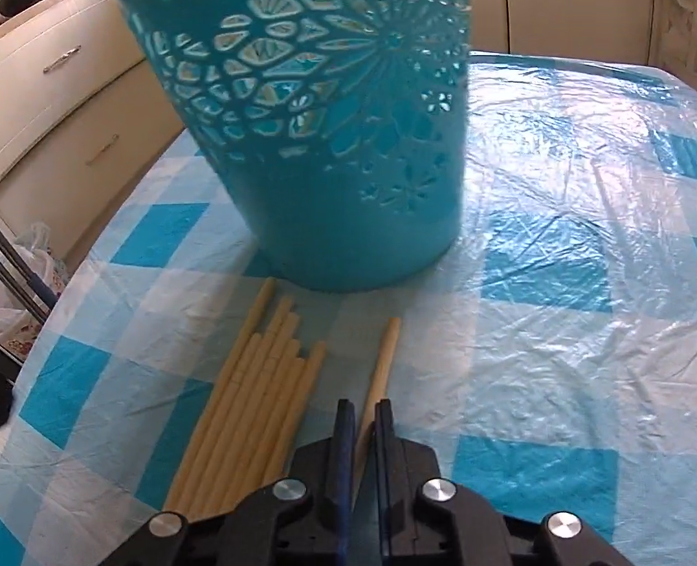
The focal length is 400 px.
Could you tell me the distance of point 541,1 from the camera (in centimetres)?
67.9

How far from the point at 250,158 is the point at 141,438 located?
0.385ft

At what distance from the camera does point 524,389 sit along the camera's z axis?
0.121 metres

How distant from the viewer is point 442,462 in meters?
0.112

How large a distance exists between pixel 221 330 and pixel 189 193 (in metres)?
0.131

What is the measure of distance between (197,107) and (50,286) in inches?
28.36

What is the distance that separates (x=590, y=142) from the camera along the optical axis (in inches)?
8.07

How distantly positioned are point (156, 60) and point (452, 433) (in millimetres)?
150

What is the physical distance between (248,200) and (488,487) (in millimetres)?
124

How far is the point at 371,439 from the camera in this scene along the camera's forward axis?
0.119 metres

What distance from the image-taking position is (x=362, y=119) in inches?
4.16

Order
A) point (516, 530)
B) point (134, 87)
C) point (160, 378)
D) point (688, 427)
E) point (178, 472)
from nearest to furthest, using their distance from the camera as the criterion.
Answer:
point (516, 530) → point (688, 427) → point (178, 472) → point (160, 378) → point (134, 87)

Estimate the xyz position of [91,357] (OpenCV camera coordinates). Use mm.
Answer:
(-136, 36, 176)

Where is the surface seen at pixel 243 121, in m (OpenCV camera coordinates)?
(-0.030, -0.046, 0.104)

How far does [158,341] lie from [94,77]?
117.3 centimetres

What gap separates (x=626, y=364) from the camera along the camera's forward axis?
4.56 inches

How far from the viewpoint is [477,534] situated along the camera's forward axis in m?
0.060

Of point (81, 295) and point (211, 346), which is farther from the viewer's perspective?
point (81, 295)

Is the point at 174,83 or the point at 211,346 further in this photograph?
the point at 211,346

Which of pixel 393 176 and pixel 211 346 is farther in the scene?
pixel 211 346

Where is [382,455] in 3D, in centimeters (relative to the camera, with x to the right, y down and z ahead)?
(0.8, 4.2, 9.1)

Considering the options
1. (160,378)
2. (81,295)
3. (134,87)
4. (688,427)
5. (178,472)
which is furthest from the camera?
(134,87)

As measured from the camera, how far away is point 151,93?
1.135 metres
